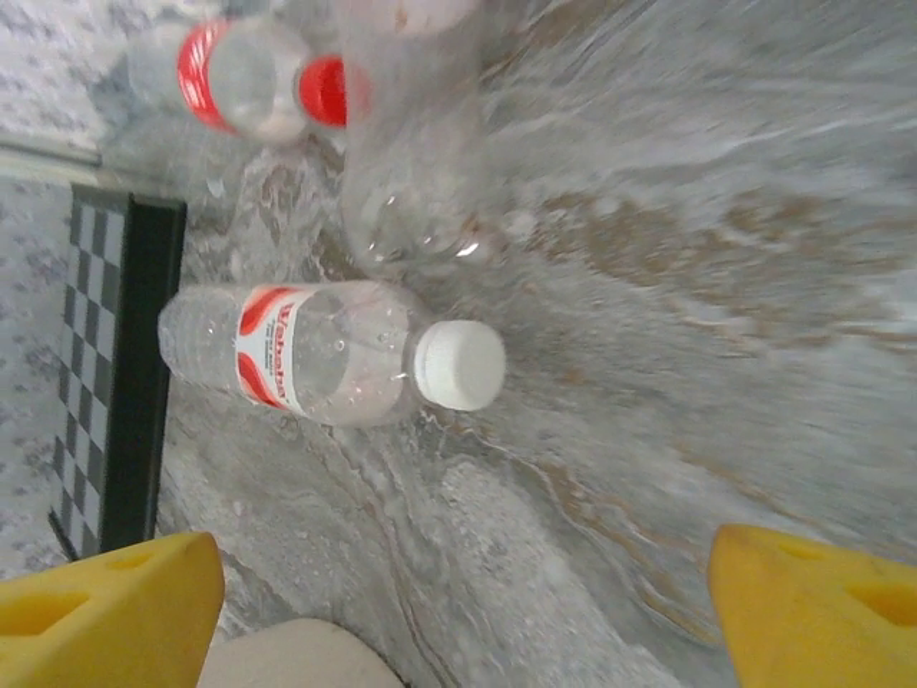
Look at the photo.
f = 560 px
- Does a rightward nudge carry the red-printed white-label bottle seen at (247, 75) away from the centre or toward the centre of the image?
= toward the centre
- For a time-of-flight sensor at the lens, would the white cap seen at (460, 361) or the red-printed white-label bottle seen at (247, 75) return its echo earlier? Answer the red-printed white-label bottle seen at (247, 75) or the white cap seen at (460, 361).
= the white cap
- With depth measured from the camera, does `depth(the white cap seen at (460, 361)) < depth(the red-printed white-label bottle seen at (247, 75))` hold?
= yes
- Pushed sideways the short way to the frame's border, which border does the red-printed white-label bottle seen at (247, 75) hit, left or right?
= left
